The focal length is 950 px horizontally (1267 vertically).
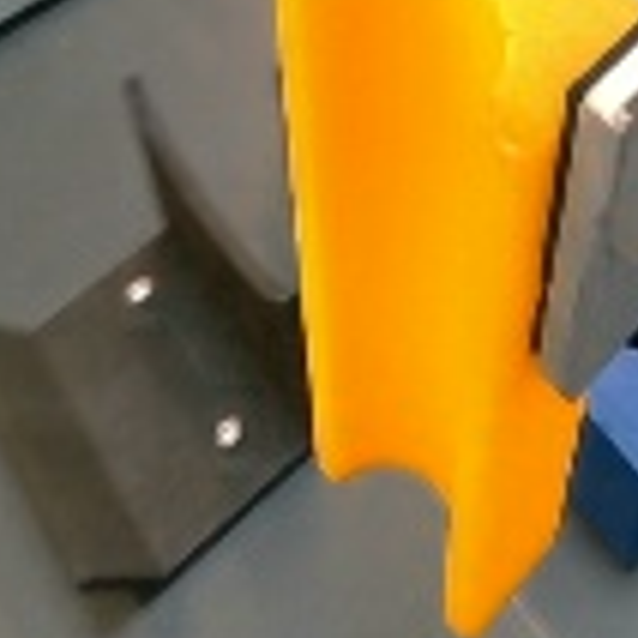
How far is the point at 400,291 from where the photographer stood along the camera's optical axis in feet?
0.536

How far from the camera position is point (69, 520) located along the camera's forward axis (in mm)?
353

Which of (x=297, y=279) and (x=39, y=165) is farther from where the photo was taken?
(x=39, y=165)

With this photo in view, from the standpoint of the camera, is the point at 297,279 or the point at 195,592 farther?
the point at 297,279

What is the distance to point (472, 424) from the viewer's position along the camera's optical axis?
142mm

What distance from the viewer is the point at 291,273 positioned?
441 mm

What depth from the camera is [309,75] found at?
0.462 feet

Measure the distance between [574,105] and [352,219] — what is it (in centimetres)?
5.4

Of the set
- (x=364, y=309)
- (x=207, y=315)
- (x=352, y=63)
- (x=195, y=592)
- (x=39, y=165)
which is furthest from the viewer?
(x=39, y=165)

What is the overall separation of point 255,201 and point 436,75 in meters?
0.334

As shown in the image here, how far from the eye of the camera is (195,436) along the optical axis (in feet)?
1.301

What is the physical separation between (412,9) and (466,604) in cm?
8.6

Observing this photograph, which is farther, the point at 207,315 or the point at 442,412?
the point at 207,315

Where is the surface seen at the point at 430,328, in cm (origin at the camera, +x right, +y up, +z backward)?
(2.0, -0.1, -16.6)

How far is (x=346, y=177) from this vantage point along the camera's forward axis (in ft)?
0.495

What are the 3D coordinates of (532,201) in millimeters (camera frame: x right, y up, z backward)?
(26, 11, -112)

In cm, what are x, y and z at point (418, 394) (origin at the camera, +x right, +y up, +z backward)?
(1.9, -1.1, -17.7)

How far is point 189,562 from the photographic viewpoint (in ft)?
1.223

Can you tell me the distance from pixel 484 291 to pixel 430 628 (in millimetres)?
245

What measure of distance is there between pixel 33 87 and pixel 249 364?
0.200 m

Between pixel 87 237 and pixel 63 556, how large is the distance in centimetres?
15.8

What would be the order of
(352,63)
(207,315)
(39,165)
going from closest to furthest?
(352,63) < (207,315) < (39,165)

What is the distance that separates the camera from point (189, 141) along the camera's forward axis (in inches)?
19.36
